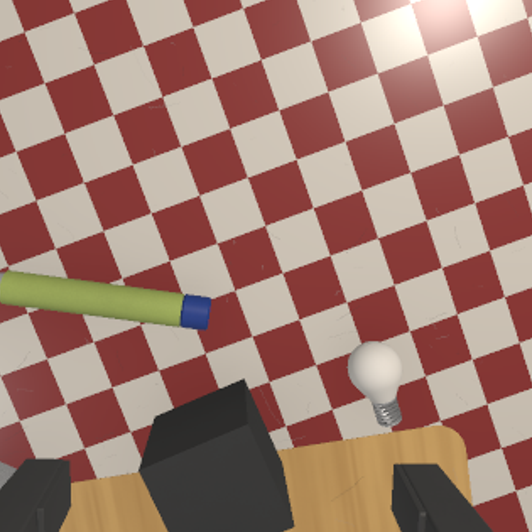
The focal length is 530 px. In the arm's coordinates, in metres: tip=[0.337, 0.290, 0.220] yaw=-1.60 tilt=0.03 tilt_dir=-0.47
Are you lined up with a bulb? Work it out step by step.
Bulb: pixel (377, 379)
Spot straight below the gripper: (229, 307)
Error right in the image ≈ 0.066 m
Error up in the image ≈ -0.026 m
Image right, in the arm's axes = (cos(yaw), sin(yaw)) = (cos(-1.60), sin(-1.60)) = (-0.029, -1.000)
Image up, in the arm's axes = (-sin(yaw), cos(yaw)) = (1.000, -0.029)
Move = error right × image right + error up × image up = 0.066 × (-0.029, -1.000) + (-0.026) × (1.000, -0.029) = (-0.028, -0.065) m
New position = tip + move = (0.337, 0.290) + (-0.028, -0.065) = (0.309, 0.225) m
Length of the move = √((-0.028)² + (-0.065)²) = 0.071 m
Lined up (within 0.02 m)? 0.071 ≥ 0.02, so no
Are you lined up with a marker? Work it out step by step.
Marker: pixel (86, 298)
Spot straight below the gripper: (229, 307)
Error right in the image ≈ -0.064 m
Error up in the image ≈ 0.007 m
Image right, in the arm's axes = (cos(yaw), sin(yaw)) = (cos(-1.60), sin(-1.60)) = (-0.029, -1.000)
Image up, in the arm's axes = (-sin(yaw), cos(yaw)) = (1.000, -0.029)
Move = error right × image right + error up × image up = -0.064 × (-0.029, -1.000) + 0.007 × (1.000, -0.029) = (0.009, 0.064) m
New position = tip + move = (0.337, 0.290) + (0.009, 0.064) = (0.346, 0.354) m
Length of the move = √(0.009² + 0.064²) = 0.065 m
Lined up (within 0.02 m)? 0.065 ≥ 0.02, so no
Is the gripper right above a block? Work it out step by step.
Block: pixel (217, 473)
Spot straight below the gripper: (229, 307)
Error right in the image ≈ -0.004 m
Error up in the image ≈ -0.057 m
Image right, in the arm's axes = (cos(yaw), sin(yaw)) = (cos(-1.60), sin(-1.60)) = (-0.029, -1.000)
Image up, in the arm's axes = (-sin(yaw), cos(yaw)) = (1.000, -0.029)
Move = error right × image right + error up × image up = -0.004 × (-0.029, -1.000) + (-0.057) × (1.000, -0.029) = (-0.057, 0.006) m
New position = tip + move = (0.337, 0.290) + (-0.057, 0.006) = (0.280, 0.296) m
Length of the move = √((-0.057)² + 0.006²) = 0.057 m
Lined up (within 0.02 m)? 0.057 ≥ 0.02, so no
